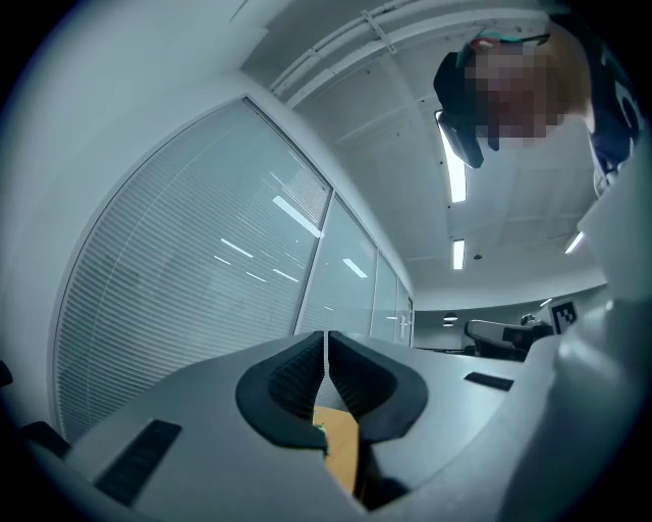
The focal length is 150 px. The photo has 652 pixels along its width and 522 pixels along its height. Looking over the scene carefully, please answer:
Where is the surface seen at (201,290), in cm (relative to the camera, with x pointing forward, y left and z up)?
(53.8, 51.4, -13.2)

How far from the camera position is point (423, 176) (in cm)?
212.6

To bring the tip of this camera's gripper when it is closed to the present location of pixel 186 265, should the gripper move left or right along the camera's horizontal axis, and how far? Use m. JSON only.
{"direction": "left", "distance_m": 0.565}

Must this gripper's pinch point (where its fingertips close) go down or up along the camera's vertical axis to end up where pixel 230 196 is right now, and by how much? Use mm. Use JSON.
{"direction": "up", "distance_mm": 367}

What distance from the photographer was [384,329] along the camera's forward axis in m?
2.009

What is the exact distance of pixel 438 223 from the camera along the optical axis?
2770mm

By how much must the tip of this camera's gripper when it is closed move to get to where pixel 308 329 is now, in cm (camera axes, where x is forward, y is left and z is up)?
(84.0, 11.3, -41.2)

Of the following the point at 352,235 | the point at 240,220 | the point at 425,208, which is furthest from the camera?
the point at 425,208

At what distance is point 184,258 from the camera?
0.500 m

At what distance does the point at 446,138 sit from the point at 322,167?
4.115ft

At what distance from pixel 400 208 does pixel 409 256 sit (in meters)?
1.483

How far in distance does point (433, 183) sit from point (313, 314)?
9.203 ft

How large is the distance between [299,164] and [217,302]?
3.569 feet

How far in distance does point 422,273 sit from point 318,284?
13.184 feet

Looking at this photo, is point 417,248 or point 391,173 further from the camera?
point 417,248

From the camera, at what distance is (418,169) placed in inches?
81.08

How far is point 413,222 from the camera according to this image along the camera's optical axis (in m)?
2.887

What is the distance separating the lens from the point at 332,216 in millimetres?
1338

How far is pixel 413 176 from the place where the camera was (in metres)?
2.171

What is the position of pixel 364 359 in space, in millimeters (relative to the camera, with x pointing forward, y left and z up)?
(72, -21, -53)

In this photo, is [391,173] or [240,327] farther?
[391,173]

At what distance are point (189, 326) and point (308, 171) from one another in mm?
1272

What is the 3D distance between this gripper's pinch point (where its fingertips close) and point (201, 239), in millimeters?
714

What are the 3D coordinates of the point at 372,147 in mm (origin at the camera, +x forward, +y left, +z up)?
(1947, -715, 1659)

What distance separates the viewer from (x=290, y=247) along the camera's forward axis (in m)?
0.947

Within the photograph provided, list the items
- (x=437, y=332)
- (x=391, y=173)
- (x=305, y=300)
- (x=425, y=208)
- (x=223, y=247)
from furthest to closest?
(x=437, y=332) → (x=425, y=208) → (x=391, y=173) → (x=305, y=300) → (x=223, y=247)

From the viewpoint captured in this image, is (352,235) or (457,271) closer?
(352,235)
